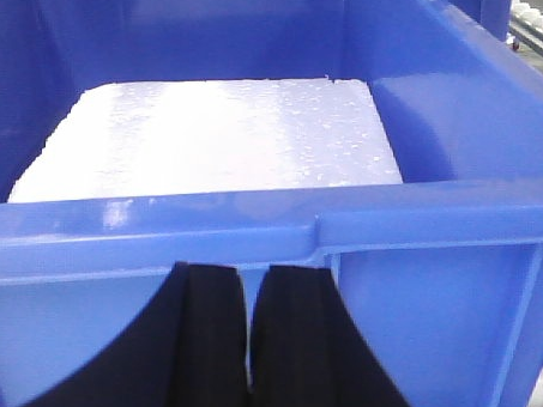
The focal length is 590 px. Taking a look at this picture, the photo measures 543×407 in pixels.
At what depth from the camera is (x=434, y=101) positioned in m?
0.355

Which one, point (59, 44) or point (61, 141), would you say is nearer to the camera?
point (61, 141)

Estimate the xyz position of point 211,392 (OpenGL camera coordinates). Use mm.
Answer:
(-8, -26, -81)

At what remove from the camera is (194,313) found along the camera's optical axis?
9.9 cm

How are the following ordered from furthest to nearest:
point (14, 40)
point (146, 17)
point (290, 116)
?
point (146, 17) > point (14, 40) > point (290, 116)

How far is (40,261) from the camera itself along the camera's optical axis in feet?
0.560

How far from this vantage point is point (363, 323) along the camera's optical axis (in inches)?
8.86

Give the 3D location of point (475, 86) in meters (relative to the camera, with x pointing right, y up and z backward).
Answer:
(0.100, 0.058, -0.298)

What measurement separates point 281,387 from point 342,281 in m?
0.128

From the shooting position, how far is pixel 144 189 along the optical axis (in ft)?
1.184

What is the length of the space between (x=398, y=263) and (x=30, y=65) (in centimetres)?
45.3

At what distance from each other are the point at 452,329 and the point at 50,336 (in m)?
0.148

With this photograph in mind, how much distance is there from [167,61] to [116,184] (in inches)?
11.37

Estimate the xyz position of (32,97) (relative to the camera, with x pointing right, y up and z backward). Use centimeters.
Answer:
(-22.2, 9.9, -53.4)

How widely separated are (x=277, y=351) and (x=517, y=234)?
0.125 m

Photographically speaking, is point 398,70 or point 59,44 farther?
point 59,44

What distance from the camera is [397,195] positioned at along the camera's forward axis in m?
0.189

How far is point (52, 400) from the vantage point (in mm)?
73

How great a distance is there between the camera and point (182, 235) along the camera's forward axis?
171mm

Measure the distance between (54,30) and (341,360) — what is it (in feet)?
1.945

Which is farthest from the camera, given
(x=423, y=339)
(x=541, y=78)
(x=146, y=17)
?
(x=146, y=17)

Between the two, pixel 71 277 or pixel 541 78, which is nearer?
pixel 71 277

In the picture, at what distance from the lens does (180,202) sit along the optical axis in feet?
0.601
